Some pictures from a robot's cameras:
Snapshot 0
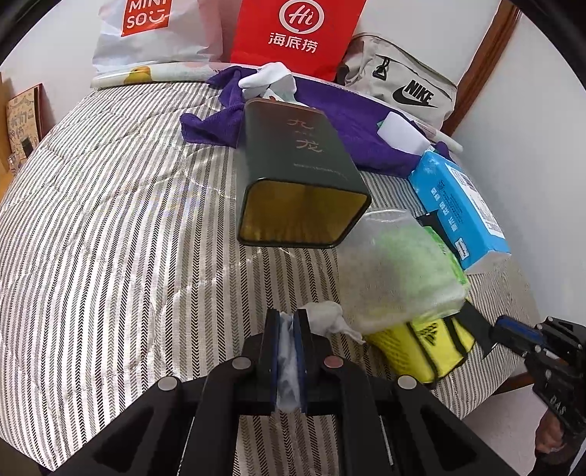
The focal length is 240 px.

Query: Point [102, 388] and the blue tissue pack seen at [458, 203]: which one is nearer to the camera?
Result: Point [102, 388].
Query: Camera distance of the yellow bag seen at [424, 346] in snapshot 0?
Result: 134 millimetres.
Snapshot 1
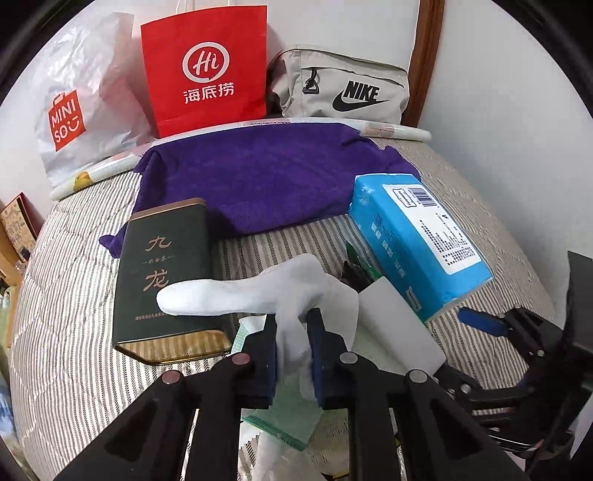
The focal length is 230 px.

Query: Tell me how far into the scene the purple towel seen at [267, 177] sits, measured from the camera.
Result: 297 millimetres.
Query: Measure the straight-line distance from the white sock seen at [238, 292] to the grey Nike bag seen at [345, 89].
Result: 467 millimetres.
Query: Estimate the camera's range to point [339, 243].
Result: 244 millimetres.
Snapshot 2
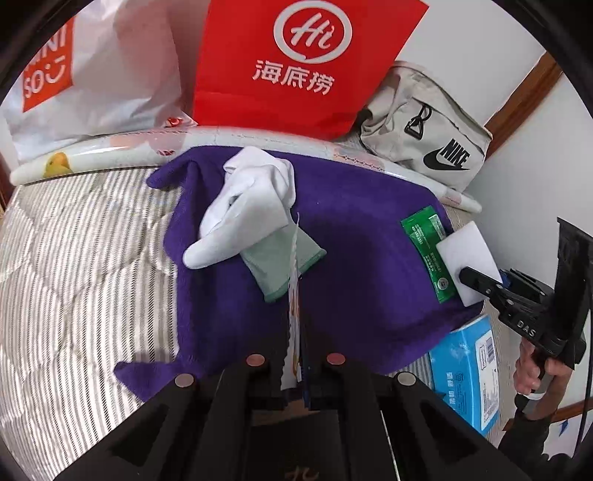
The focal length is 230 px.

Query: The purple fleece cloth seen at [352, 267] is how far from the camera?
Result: 224 millimetres.
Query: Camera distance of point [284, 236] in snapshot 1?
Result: 243 millimetres.
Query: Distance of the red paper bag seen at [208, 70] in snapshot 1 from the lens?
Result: 286 millimetres.
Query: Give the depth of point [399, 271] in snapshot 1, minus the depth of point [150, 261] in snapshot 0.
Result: 54 millimetres.
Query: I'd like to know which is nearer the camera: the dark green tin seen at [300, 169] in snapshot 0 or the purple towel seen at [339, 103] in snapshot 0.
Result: The dark green tin.
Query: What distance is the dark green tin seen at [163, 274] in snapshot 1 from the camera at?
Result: 133 millimetres.
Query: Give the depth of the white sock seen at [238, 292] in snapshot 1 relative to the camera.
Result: 110 millimetres.
